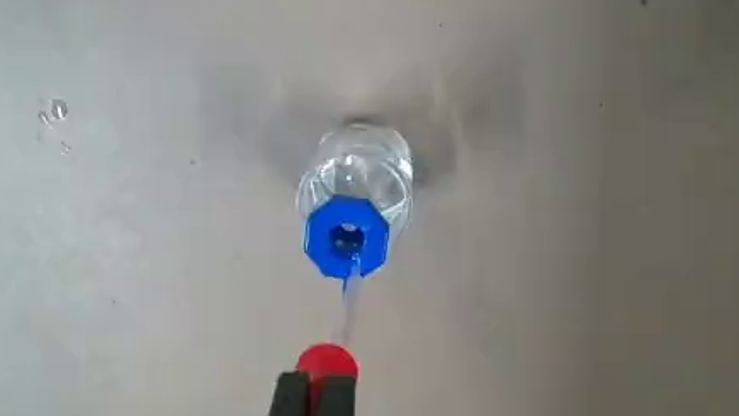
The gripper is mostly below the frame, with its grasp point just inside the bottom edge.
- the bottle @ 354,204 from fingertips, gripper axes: 7 mm to the right, 29 mm up, 117 mm forward
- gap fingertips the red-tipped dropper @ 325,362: 11 mm
